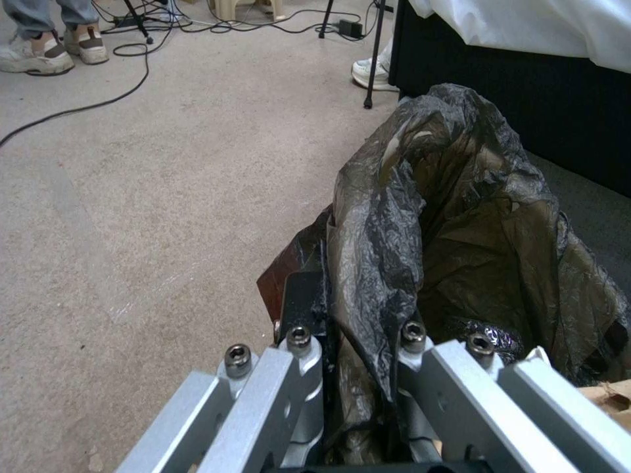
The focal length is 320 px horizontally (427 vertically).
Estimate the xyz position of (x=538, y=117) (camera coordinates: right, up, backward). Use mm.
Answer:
(398, 164, -566)

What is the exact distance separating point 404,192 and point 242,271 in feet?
1.80

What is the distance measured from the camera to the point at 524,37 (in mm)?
524

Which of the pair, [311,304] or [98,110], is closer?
[311,304]

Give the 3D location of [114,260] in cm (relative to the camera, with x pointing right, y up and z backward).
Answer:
(-40.9, -3.1, -64.9)

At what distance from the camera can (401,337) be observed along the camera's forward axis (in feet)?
0.33

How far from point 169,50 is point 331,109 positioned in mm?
780

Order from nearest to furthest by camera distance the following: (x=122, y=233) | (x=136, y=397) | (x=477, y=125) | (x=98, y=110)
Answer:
(x=477, y=125) → (x=136, y=397) → (x=122, y=233) → (x=98, y=110)

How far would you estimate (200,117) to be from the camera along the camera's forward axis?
102.8 centimetres

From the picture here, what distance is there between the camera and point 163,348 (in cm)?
53.9

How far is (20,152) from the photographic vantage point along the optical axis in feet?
2.81

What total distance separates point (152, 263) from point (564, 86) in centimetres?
78.7

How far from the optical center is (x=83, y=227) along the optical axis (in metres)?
0.70

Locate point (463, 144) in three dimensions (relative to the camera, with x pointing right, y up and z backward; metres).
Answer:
(0.079, 0.038, -0.170)

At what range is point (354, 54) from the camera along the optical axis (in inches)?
58.74

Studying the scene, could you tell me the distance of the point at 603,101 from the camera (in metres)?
0.50

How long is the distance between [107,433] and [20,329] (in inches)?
9.66

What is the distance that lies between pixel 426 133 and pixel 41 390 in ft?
2.02

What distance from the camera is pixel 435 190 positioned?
18.0 centimetres

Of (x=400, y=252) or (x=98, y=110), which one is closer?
(x=400, y=252)

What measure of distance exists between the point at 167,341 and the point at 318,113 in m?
0.76

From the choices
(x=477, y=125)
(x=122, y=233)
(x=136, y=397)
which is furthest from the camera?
(x=122, y=233)

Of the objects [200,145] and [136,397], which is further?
[200,145]
